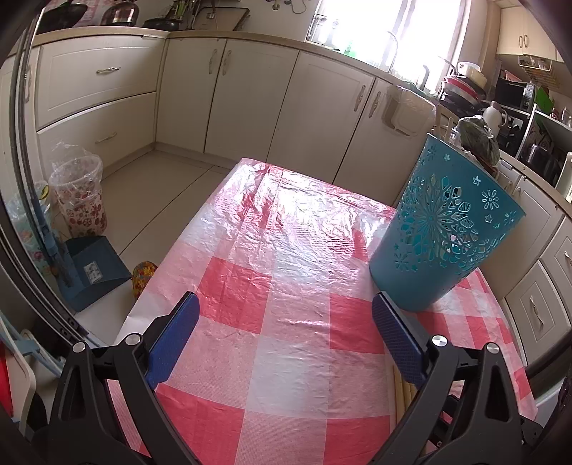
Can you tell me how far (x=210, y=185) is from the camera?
1.046 meters

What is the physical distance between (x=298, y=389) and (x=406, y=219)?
16.6 centimetres

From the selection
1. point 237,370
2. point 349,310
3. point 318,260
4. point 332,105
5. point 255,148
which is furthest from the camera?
point 255,148

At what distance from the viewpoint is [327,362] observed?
140 millimetres

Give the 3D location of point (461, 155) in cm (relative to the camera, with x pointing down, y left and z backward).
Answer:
(-5.6, -12.9, -11.4)

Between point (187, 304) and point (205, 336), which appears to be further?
point (205, 336)

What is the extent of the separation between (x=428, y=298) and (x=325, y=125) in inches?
38.05

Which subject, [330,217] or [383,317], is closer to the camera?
[383,317]

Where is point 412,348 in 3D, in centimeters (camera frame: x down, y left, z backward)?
(4.5, -4.9, -6.6)

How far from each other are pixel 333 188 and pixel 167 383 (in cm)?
34.7

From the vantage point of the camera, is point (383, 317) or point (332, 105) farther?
point (332, 105)

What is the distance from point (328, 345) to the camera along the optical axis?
0.498 ft

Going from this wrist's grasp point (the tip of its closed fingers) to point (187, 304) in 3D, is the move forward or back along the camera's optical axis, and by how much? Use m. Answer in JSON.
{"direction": "back", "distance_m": 0.034}

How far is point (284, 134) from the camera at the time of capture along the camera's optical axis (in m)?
1.017

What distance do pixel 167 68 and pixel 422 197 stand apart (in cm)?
134.5

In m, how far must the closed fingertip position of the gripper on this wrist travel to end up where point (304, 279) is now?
0.069

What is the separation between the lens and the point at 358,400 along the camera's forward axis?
119 millimetres

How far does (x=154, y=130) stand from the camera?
3.498 ft

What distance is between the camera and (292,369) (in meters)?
0.130

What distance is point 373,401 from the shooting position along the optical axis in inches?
4.69

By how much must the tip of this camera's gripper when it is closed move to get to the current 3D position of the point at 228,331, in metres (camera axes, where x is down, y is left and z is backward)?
(0.034, 0.038, -0.008)

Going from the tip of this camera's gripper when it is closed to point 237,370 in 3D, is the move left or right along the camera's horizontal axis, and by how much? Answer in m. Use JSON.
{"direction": "left", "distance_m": 0.030}

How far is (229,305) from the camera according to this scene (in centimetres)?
15.4

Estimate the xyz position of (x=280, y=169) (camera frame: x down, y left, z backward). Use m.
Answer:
(-0.102, 0.007, -0.348)

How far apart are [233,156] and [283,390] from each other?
3.860 feet

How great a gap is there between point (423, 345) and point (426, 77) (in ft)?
5.399

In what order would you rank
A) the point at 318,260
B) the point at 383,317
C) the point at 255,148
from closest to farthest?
the point at 383,317
the point at 318,260
the point at 255,148
